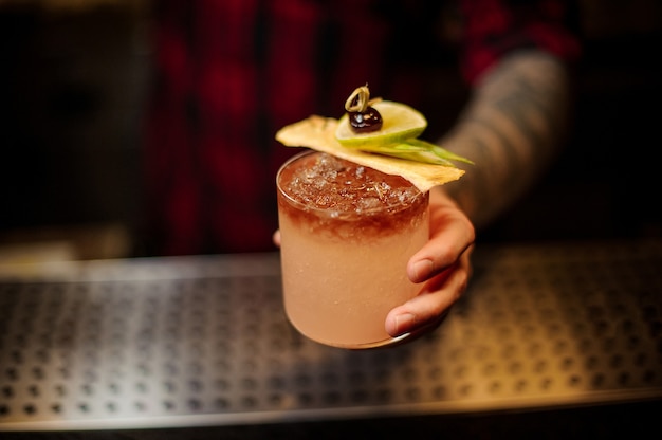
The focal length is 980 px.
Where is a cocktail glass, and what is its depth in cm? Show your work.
Position in the image: (346, 246)
Endpoints: (342, 160), (352, 348)
Size in pixels = √((352 − 342)² + (348 − 160)²) = 188 px
Actual size ≈ 10.4 cm
Distance from the camera = focal length × actual size / size in pixels = 980 × 10.4 / 188 = 54.2 cm
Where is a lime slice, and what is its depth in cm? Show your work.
Position in the image: (390, 126)
Endpoints: (335, 138), (424, 117)
Size in pixels = √((424 − 335)² + (138 − 117)²) = 91 px
Actual size ≈ 5.0 cm
Distance from the camera = focal length × actual size / size in pixels = 980 × 5.0 / 91 = 53.8 cm
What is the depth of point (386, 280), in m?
0.538
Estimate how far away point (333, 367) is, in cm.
72.8
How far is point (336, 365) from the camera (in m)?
0.731
